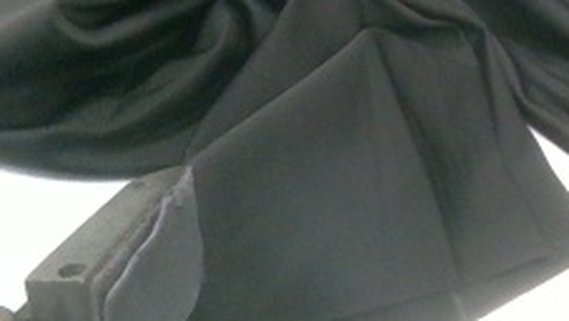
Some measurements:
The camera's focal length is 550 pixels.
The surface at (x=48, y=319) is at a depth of 2.7in.
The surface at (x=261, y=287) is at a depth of 6.2in.
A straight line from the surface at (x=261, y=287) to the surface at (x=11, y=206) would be 2.8in long.
